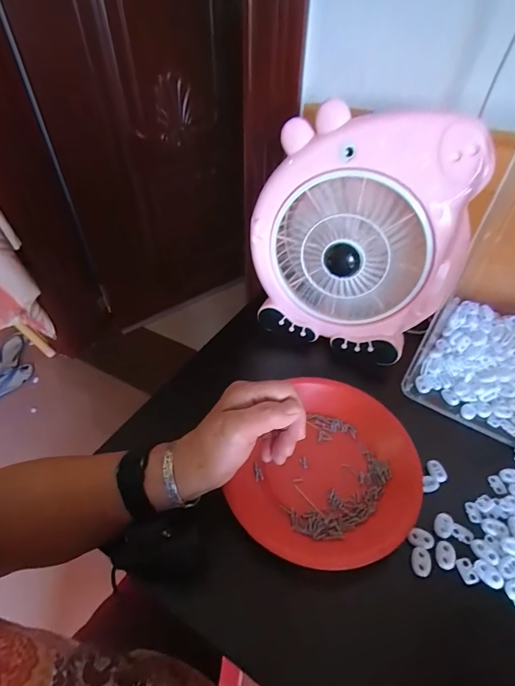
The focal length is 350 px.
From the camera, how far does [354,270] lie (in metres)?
0.413

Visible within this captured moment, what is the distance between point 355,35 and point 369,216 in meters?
0.253

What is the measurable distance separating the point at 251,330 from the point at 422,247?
240mm

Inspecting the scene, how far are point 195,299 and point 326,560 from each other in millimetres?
1518

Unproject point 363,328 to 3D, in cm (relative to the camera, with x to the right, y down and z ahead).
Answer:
(13.8, -1.9, 46.1)

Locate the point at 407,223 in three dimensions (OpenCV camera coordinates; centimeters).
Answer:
(15.9, -12.7, 37.6)

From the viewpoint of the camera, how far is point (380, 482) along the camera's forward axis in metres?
0.361

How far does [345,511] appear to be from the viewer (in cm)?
34.2

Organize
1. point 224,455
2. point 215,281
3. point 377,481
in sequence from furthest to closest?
point 215,281
point 377,481
point 224,455

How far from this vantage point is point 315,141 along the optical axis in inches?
14.59

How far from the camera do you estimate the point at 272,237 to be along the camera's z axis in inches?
17.39

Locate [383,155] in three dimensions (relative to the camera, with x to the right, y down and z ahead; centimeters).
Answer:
(12.6, -18.7, 35.4)

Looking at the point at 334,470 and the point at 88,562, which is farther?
the point at 88,562

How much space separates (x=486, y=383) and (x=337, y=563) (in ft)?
0.949

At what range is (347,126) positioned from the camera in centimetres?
34.6

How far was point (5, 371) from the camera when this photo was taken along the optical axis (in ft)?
4.570

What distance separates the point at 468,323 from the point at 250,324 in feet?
0.949

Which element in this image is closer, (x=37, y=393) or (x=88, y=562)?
(x=88, y=562)

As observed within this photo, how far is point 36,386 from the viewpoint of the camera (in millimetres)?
1392

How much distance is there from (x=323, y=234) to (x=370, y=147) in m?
0.098

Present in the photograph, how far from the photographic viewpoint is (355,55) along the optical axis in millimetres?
459

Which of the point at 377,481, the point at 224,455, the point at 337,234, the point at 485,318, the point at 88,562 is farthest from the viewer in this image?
the point at 88,562

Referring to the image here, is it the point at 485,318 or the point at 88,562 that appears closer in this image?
the point at 485,318
